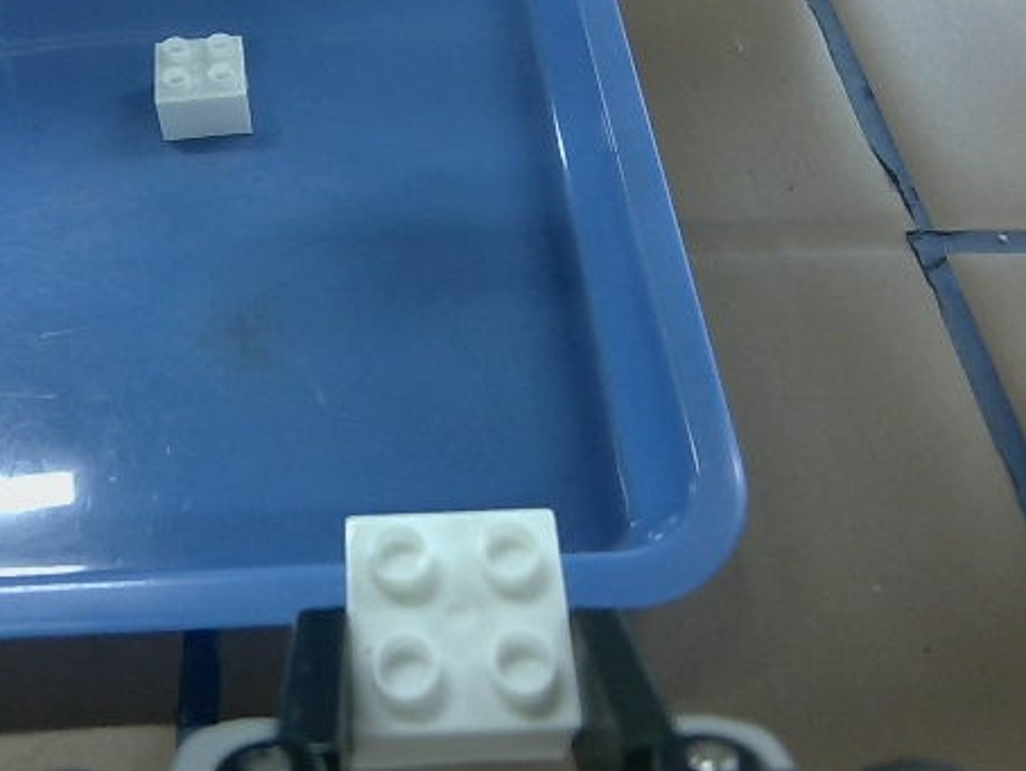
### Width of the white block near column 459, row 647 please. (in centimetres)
About 3.1 cm.

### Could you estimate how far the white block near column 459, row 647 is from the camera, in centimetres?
Its depth is about 14.8 cm.

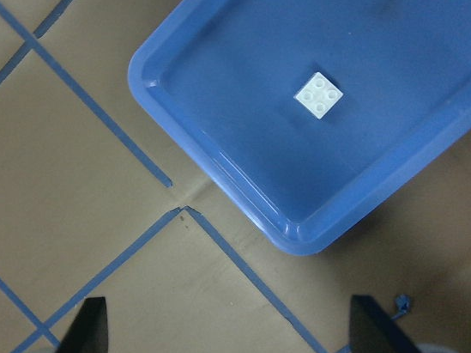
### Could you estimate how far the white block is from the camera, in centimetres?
Its depth is about 37.6 cm.

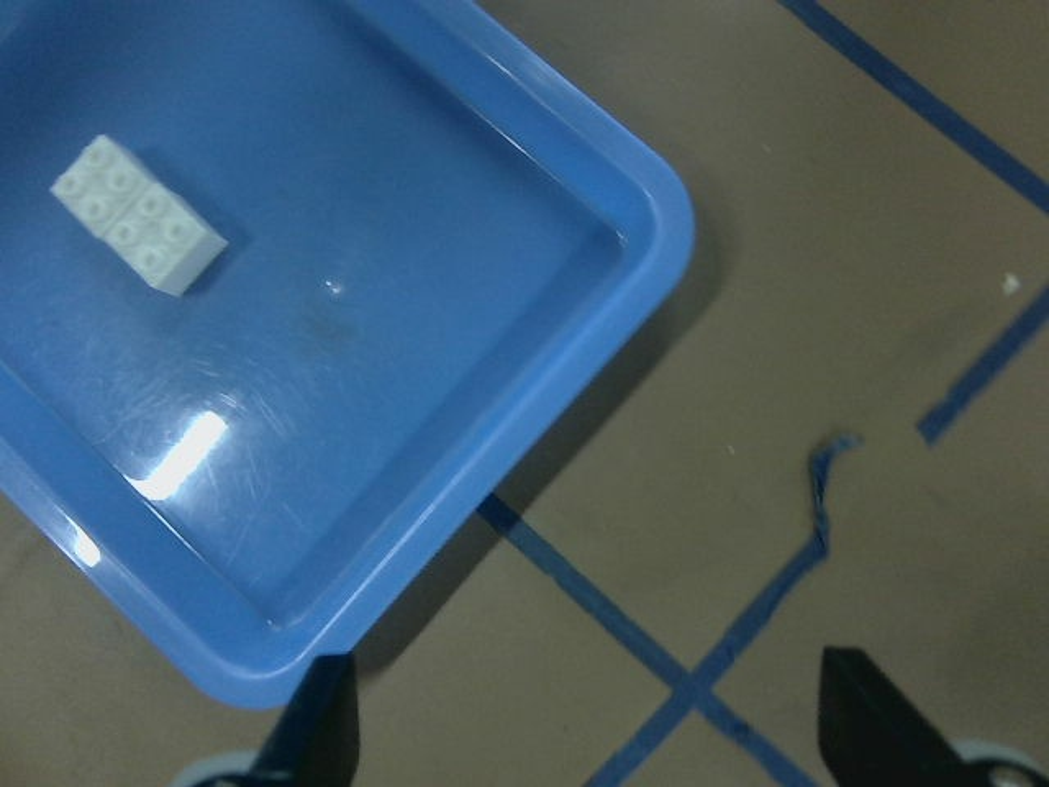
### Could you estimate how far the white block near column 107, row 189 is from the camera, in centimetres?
Its depth is about 31.7 cm.

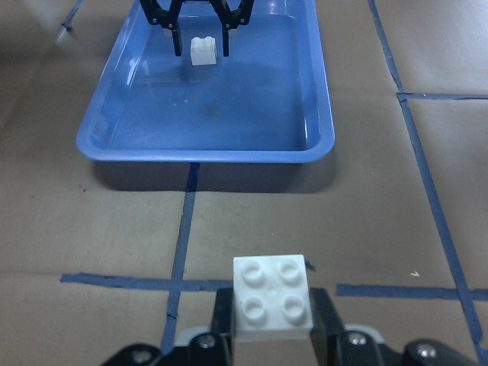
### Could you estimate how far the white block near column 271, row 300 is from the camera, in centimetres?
Its depth is about 14.7 cm.

